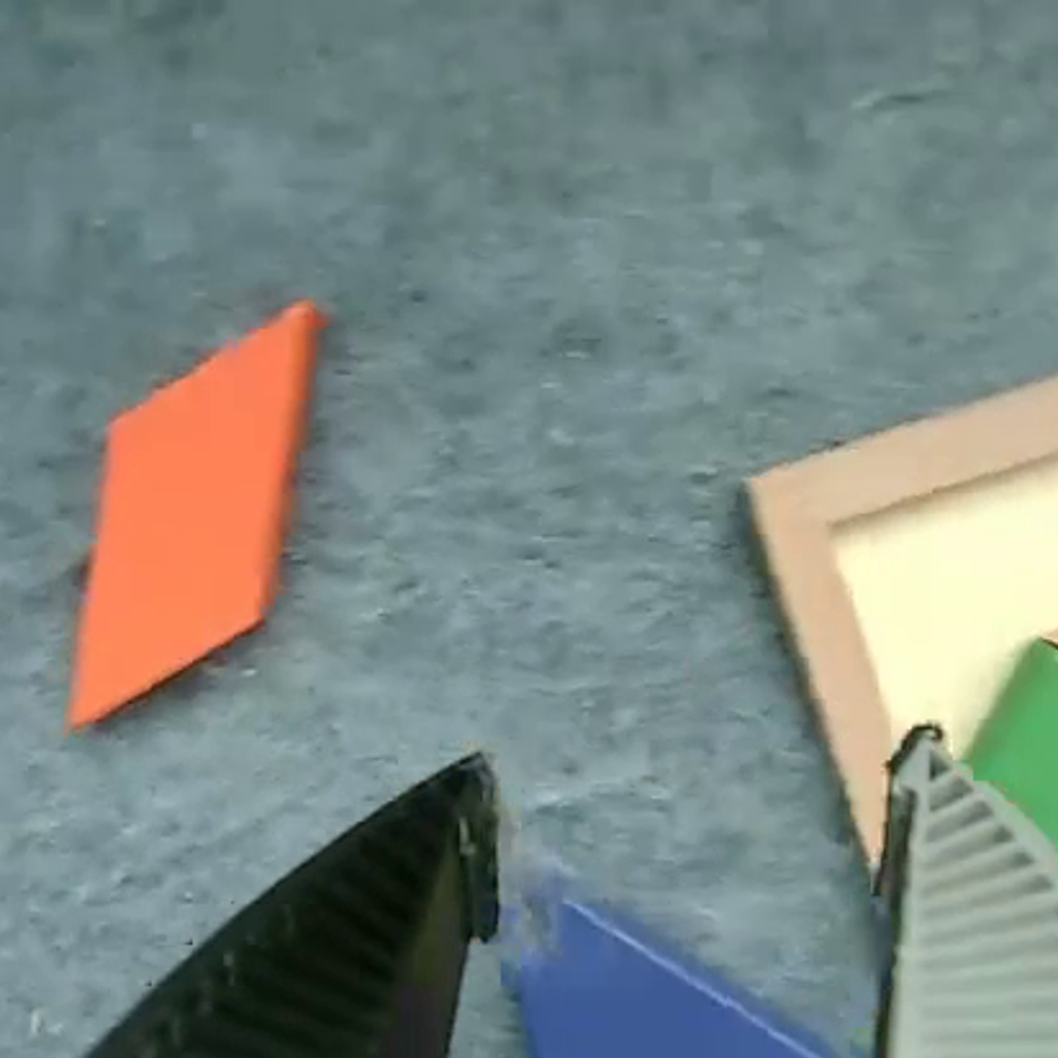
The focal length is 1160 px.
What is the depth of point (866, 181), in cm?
17.0
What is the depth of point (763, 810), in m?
0.186
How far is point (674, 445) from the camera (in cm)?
17.6
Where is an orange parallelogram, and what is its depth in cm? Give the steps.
Location: (199, 460)
Edge pixels: (100, 499), (285, 530)
Size in the image = sqrt((285 - 100)^2 + (530 - 499)^2) = 188 px
Actual size: about 2.7 cm
Distance from the camera = focal length * actual size / size in the image = 1160 * 2.7 / 188 = 16.7 cm
